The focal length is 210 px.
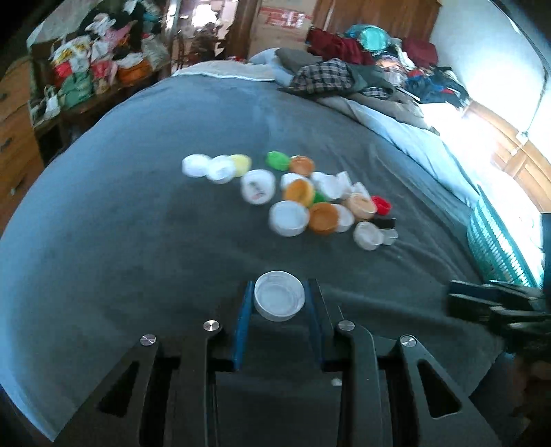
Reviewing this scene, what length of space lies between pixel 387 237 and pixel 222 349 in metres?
0.201

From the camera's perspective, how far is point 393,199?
28.5 centimetres

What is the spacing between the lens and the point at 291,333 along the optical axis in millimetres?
129

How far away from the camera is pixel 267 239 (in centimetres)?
17.7

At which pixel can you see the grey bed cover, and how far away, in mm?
[138,224], 155 mm

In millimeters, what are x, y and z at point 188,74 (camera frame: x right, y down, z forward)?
(-326, -593, 575)

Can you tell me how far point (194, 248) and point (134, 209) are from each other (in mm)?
76

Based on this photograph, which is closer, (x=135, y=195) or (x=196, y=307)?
(x=196, y=307)

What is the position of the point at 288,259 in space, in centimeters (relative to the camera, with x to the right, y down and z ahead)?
(1.1, 2.2, 16.8)

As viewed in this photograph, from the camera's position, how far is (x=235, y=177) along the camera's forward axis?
0.222m

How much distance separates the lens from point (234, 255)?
159 mm

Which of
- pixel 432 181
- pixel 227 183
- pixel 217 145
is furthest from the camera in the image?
pixel 432 181

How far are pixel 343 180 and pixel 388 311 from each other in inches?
6.22

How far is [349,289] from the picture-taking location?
0.160m

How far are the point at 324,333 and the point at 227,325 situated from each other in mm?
40

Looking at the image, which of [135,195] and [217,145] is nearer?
[135,195]

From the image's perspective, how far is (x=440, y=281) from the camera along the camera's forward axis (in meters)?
0.193

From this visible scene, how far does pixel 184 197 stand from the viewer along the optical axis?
0.614ft

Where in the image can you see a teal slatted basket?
(496, 248)

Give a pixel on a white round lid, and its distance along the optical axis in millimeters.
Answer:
(280, 300), 112 millimeters
